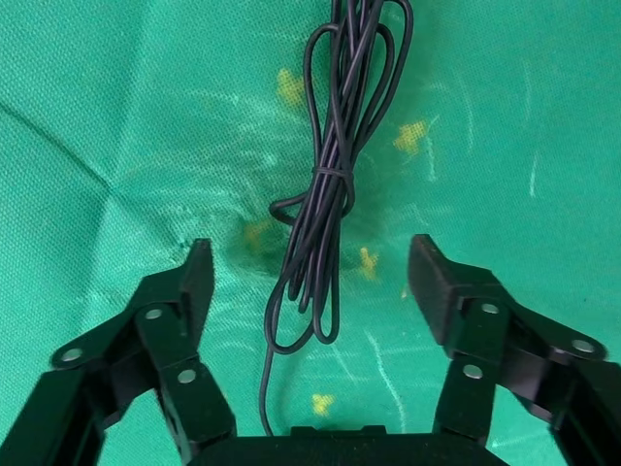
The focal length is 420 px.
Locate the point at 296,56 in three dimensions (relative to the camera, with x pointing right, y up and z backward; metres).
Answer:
(-0.005, 0.066, -0.158)

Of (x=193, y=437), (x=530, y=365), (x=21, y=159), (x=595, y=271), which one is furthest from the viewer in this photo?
(x=595, y=271)

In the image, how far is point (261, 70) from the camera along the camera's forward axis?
0.16 metres

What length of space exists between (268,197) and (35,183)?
0.278ft

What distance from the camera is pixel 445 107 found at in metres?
0.18

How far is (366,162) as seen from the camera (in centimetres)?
18.0

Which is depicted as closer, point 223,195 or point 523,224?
point 223,195

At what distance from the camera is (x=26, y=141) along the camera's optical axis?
0.14 m

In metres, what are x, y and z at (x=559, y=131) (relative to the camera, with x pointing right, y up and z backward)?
(0.116, 0.047, -0.204)

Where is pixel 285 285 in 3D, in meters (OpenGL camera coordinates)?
(-0.011, -0.022, -0.178)

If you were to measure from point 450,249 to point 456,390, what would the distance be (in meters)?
0.13

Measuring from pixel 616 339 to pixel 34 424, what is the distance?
299mm

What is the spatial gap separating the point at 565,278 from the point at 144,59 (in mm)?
230

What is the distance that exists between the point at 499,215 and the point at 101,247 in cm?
17.8

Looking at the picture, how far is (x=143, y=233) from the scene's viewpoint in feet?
0.53

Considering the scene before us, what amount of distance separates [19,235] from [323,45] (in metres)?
0.13

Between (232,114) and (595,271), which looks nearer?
(232,114)

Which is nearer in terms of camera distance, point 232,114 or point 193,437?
point 193,437

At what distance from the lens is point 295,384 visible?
204mm

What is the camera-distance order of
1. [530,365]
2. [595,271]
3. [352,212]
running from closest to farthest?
1. [530,365]
2. [352,212]
3. [595,271]

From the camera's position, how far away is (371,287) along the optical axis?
0.20m

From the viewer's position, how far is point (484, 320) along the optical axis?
10.9cm

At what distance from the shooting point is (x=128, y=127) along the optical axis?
5.80 inches
